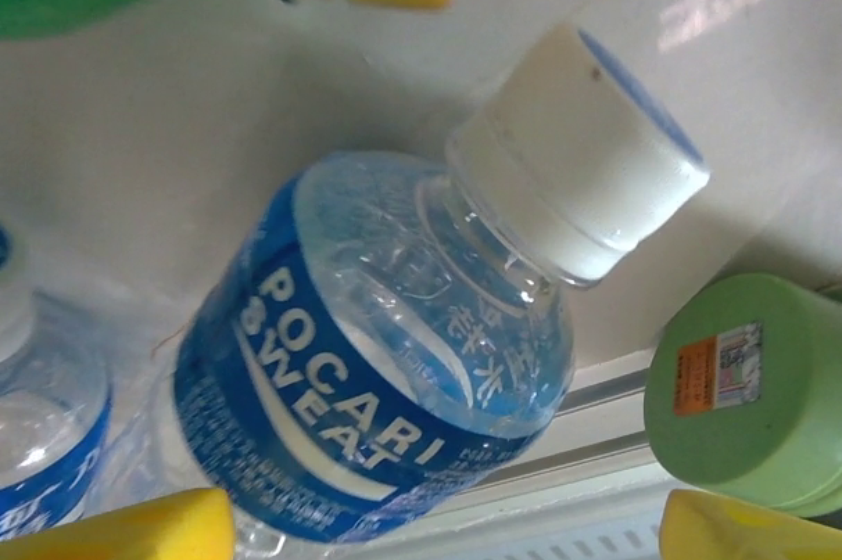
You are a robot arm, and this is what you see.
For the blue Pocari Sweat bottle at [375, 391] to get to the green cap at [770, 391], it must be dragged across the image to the right.
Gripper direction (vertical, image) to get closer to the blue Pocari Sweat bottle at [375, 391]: up.
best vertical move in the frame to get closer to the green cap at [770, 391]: up
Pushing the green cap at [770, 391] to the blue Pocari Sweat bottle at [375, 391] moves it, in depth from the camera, closer
